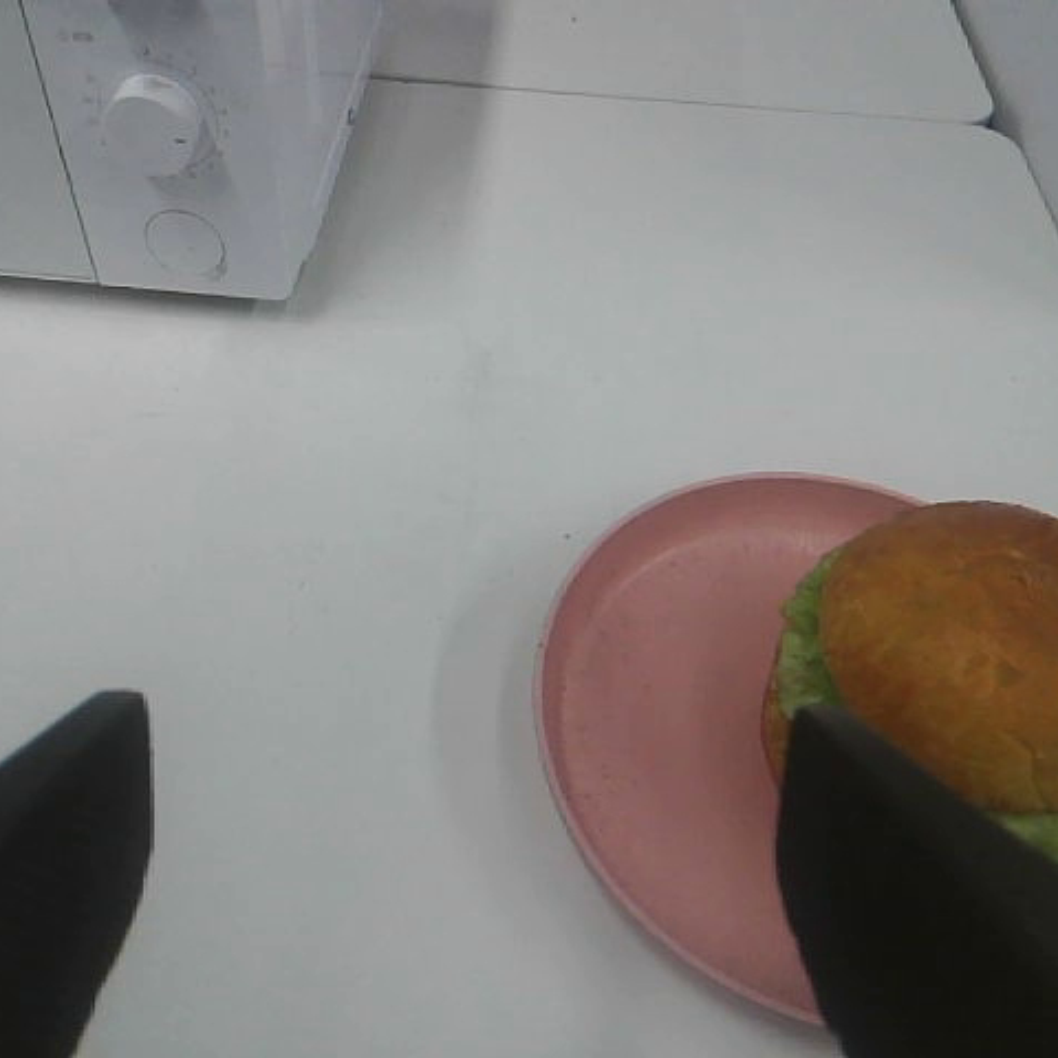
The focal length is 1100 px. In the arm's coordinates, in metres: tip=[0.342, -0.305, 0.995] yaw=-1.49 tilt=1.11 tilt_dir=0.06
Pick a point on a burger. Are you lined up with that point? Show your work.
Burger: at (999, 651)
Where the gripper would land, going straight down: below the picture
Offset right in the picture: about 0.148 m
Offset up in the picture: about 0.109 m
Picture right, in the arm's axes = (cos(yaw), sin(yaw)) = (cos(-1.49), sin(-1.49)) = (0.081, -0.997)
Picture up, in the arm's axes = (-sin(yaw), cos(yaw)) = (0.997, 0.081)
Move = offset right * picture right + offset up * picture up = 0.148 * (0.081, -0.997) + 0.109 * (0.997, 0.081) = (0.121, -0.139) m
Goal = tip + move = (0.342, -0.305) + (0.121, -0.139) = (0.463, -0.444) m
Distance to move = sqrt(0.121^2 + (-0.139)^2) = 0.184 m
Lined up (within 0.02 m)? 0.184 >= 0.02, so no
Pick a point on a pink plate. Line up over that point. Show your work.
Pink plate: at (653, 682)
Where the gripper would land, going straight down: below the picture
Offset right in the picture: about 0.076 m
Offset up in the picture: about 0.154 m
Picture right, in the arm's axes = (cos(yaw), sin(yaw)) = (cos(-1.49), sin(-1.49)) = (0.081, -0.997)
Picture up, in the arm's axes = (-sin(yaw), cos(yaw)) = (0.997, 0.081)
Move = offset right * picture right + offset up * picture up = 0.076 * (0.081, -0.997) + 0.154 * (0.997, 0.081) = (0.160, -0.063) m
Goal = tip + move = (0.342, -0.305) + (0.160, -0.063) = (0.502, -0.368) m
Distance to move = sqrt(0.160^2 + (-0.063)^2) = 0.172 m
Lined up already (within 0.02 m)? 0.172 >= 0.02, so no
